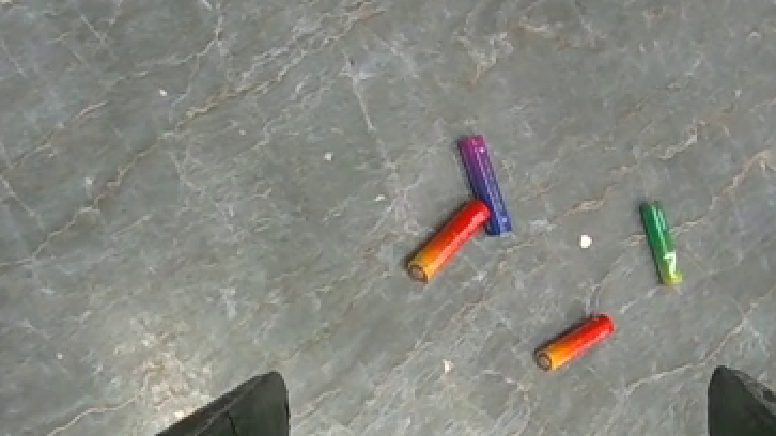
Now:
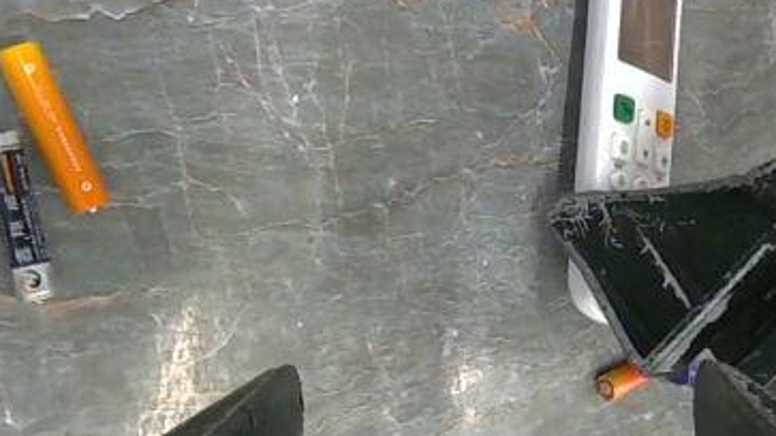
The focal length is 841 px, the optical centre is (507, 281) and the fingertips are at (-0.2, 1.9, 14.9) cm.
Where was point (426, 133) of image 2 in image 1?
[102, 118]
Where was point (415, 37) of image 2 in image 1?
[39, 28]
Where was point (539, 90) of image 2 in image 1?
[209, 20]
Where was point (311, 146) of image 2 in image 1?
out of view
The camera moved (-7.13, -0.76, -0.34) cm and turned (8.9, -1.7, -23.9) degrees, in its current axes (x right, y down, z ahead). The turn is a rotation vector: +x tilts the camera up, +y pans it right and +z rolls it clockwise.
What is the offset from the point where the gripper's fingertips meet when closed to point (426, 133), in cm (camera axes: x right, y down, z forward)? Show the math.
Match in image 1: (102, 118)
Lens distortion: small
With the camera's turn undone = (102, 118) rotated by (-8.9, 1.7, 23.9) degrees = (213, 111)
Parallax in x = 213 - 426 = -213 px
Pixels from centre = 213 - 507 = -294 px
Depth = (focal length * move right - pixels from centre * move ahead) / parallax = (841 * (-7.13) - (-294) * (-0.34)) / (-213) = (-5996.33 - 99.96) / (-213) = -6096.29 / (-213) = 28.6 cm
Right of the camera = (x - centre x) * depth / focal length = (426 - 507) * 28.6 / 841 = -2.8 cm
Down from the camera = (y - centre y) * depth / focal length = (133 - 281) * 28.6 / 841 = -5.0 cm
From the fingertips = (right, down, depth) - fingertips = (-2.8, -5.0, 28.6) - (-0.2, 1.9, 14.9) = (-2.6, -6.9, 13.7) cm
Between the fingers? no
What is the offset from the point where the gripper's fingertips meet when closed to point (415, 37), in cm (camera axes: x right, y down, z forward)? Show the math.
Match in image 1: (39, 28)
Lens distortion: small
With the camera's turn undone = (39, 28) rotated by (-8.9, 1.7, 23.9) degrees = (199, 14)
Parallax in x = 199 - 415 = -216 px
Pixels from centre = 199 - 507 = -308 px
Depth = (focal length * move right - pixels from centre * move ahead) / parallax = (841 * (-7.13) - (-308) * (-0.34)) / (-216) = (-5996.33 - 104.72) / (-216) = -6101.05 / (-216) = 28.2 cm
Right of the camera = (x - centre x) * depth / focal length = (415 - 507) * 28.2 / 841 = -3.1 cm
Down from the camera = (y - centre y) * depth / focal length = (37 - 281) * 28.2 / 841 = -8.2 cm
From the fingertips = (right, down, depth) - fingertips = (-3.1, -8.2, 28.2) - (-0.2, 1.9, 14.9) = (-2.9, -10.1, 13.3) cm
Between the fingers? no
